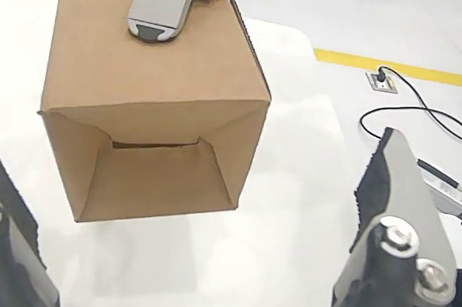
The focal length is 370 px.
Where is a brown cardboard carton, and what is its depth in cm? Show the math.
Position in the image: (156, 129)
Edge pixels: (43, 94), (262, 124)
Apparent size = sqrt((262 - 43)^2 + (124 - 94)^2) = 221 px
True size: about 7.9 cm
Depth = focal length * true size / apparent size = 370 * 7.9 / 221 = 13.2 cm
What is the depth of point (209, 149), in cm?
15.6
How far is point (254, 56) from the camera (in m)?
0.148
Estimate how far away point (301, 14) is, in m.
1.964
